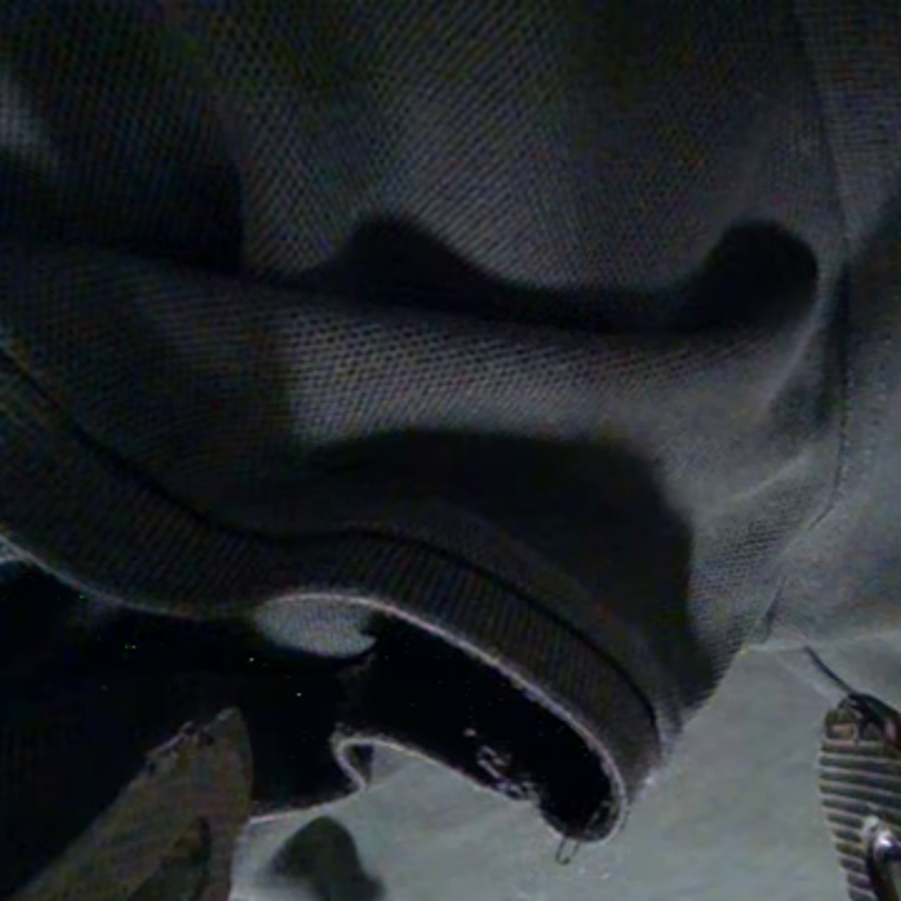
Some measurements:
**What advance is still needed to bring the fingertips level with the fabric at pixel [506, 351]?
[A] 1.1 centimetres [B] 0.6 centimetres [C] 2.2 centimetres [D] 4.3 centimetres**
[C] 2.2 centimetres

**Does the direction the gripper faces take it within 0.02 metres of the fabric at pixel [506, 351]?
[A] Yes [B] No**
[B] No

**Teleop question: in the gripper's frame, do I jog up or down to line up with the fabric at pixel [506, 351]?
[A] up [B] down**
[A] up

